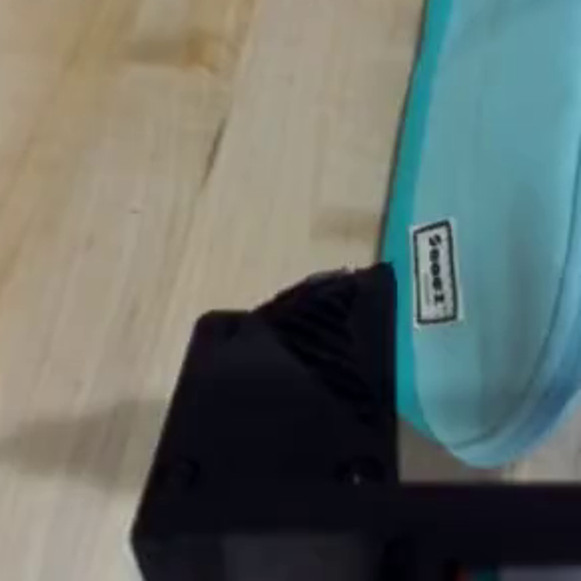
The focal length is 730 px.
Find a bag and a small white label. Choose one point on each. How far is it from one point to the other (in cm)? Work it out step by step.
Bag: at (506, 232), depth ≈ 20.7 cm
Small white label: at (438, 308), depth ≈ 22.6 cm
Offset in the image plane ≈ 3.0 cm
Depth offset = 22.6 - 20.7 = 1.9 cm
Total distance = √(offset in the image plane² + depth offset²) = √(3.0² + 1.9²) = 3.6 cm
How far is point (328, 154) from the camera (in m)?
0.30
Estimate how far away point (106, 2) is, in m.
0.31
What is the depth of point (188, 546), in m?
0.11
